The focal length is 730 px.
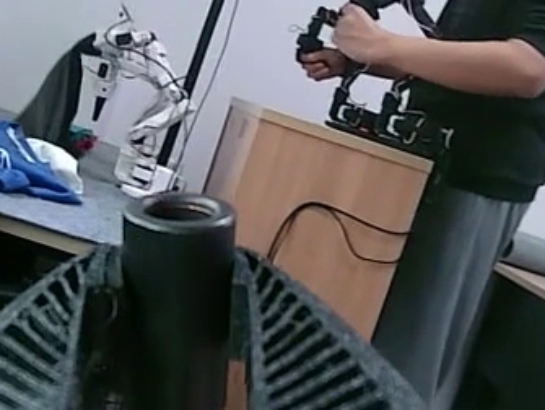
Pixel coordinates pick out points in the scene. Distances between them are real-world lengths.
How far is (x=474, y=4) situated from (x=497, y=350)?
1.683 meters

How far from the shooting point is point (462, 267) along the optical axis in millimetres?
1565

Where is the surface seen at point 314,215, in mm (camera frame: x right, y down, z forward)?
(86, 21, 1507)

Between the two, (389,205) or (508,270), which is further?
(508,270)

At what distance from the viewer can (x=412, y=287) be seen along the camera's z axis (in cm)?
160.5

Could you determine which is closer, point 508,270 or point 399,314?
point 399,314

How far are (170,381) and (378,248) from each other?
4.672 feet

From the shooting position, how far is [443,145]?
1496mm

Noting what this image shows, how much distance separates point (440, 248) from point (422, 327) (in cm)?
17.9

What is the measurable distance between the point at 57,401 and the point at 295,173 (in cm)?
139.5

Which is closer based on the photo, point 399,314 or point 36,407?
point 36,407

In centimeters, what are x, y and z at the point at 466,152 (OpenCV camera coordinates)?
(37.6, -10.4, 146.1)

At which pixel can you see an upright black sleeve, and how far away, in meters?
(178, 329), 0.132 meters

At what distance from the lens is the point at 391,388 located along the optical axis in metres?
0.098

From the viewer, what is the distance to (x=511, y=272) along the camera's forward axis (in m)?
2.698

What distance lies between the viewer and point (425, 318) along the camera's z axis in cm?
160.2

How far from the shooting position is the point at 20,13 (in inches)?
81.82

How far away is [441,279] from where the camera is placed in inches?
61.93
